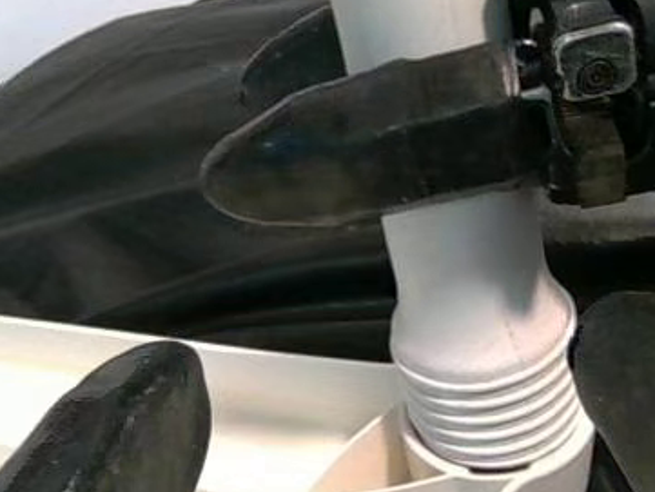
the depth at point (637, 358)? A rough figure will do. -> 3 inches
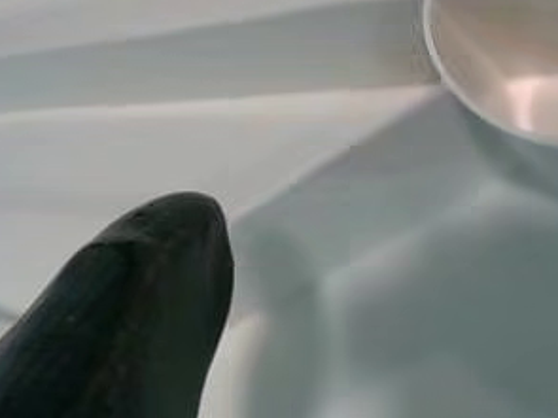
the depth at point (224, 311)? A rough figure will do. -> 4 inches
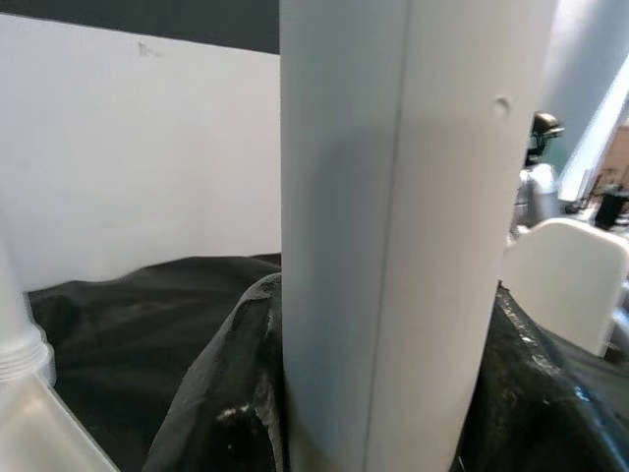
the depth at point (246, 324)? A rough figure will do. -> 3 inches
